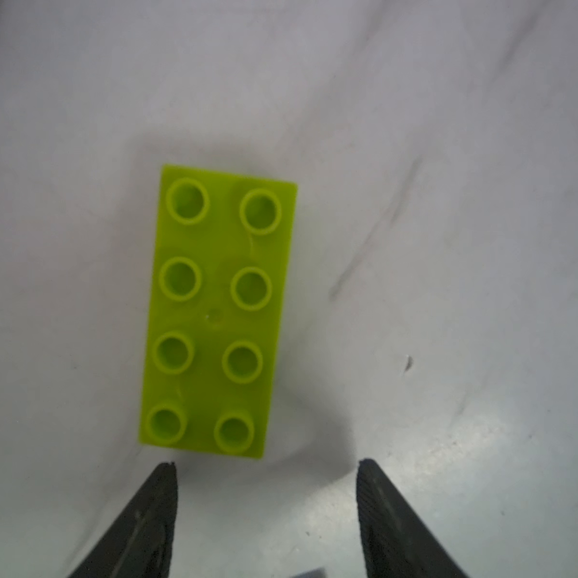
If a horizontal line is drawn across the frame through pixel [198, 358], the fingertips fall below it.
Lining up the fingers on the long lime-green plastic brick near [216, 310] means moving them 1.0 cm left and 5.0 cm up.
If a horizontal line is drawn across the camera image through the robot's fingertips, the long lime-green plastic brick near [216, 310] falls above it.
